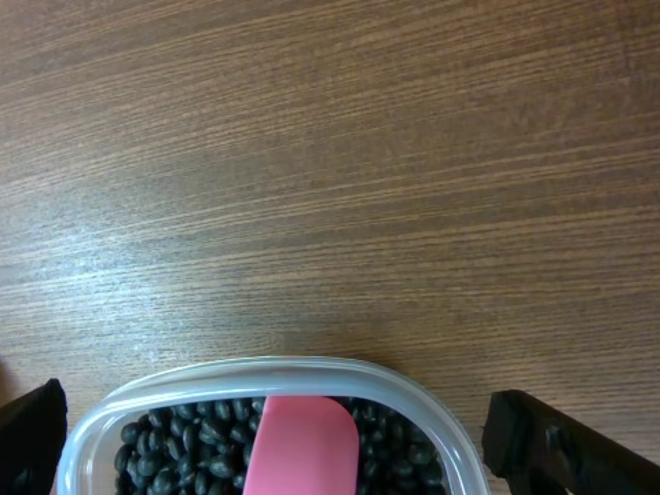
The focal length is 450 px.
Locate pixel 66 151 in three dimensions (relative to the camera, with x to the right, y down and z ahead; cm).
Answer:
(-16.3, -5.9, 26.0)

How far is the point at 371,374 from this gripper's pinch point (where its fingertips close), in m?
0.062

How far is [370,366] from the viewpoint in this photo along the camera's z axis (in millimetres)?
153

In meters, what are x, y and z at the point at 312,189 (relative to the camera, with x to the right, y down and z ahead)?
(-0.009, -0.030, 0.228)

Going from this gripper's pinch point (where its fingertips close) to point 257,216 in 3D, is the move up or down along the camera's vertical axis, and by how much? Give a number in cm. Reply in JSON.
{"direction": "up", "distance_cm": 5.1}

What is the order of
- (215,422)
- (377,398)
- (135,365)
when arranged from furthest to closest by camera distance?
(135,365), (215,422), (377,398)

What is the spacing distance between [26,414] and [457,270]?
18.0 centimetres

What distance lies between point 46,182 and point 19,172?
2.3 cm

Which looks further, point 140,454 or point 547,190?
point 547,190

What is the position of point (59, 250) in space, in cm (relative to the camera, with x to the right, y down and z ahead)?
(-16.6, 0.2, 25.8)

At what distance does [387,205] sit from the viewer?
0.221 metres

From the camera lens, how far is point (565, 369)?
8.00 inches

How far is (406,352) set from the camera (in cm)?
21.6

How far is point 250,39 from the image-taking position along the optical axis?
23.9 cm

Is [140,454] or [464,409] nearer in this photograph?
[140,454]

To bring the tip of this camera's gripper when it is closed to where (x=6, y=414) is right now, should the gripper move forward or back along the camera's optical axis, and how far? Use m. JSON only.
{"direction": "back", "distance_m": 0.024}

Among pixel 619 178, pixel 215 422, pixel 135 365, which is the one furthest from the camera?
pixel 135 365

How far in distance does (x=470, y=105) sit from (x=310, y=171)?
0.082 m

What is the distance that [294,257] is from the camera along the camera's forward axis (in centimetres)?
22.9

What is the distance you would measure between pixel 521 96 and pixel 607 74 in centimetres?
3.4

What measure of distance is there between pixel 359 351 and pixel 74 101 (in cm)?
22.6

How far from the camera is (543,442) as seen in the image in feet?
0.270

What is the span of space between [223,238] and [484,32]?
0.533ft

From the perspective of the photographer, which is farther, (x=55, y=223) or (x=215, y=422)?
(x=55, y=223)

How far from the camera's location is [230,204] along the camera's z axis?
23.7 cm

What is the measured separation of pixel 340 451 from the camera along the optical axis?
0.155 m

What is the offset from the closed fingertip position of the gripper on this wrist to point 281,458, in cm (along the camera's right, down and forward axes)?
(-0.6, 3.5, 5.1)
